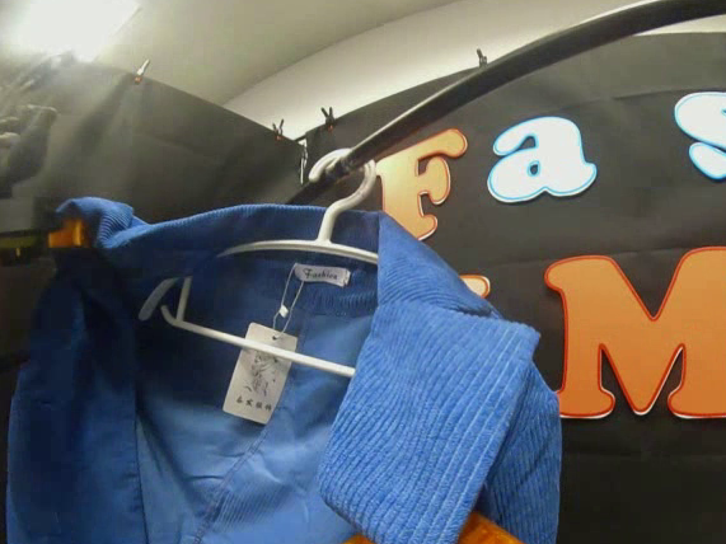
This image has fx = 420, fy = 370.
Distance from the surface at (459, 70) to the surface at (497, 113)? No need to be exact. Tell me briefly.
=> Just about 418 millimetres.
Distance from the surface at (415, 140) to the surface at (604, 156)? No need to be exact. Tell me briefly.
=> Just about 548 millimetres.
Distance from the surface at (609, 88) to the surface at (558, 193)? No need to be exact. Tell me briefly.
=> Just about 368 millimetres.
Find the depth of the surface at (609, 88). No need to be exact. Answer in a sentence.
=> Its depth is about 751 millimetres.
Hey, which is nearer the camera, the surface at (497, 113) or the surface at (558, 193)? Tell me briefly.
=> Closer: the surface at (558, 193)
Which is nearer to the camera, would you say: the surface at (459, 70) or the surface at (647, 360)? Answer in a sentence.
=> The surface at (647, 360) is the nearer one.
Can you tell me which is farther away, the surface at (415, 140) or the surface at (604, 156)? Answer in a sentence.
=> The surface at (415, 140) is deeper.
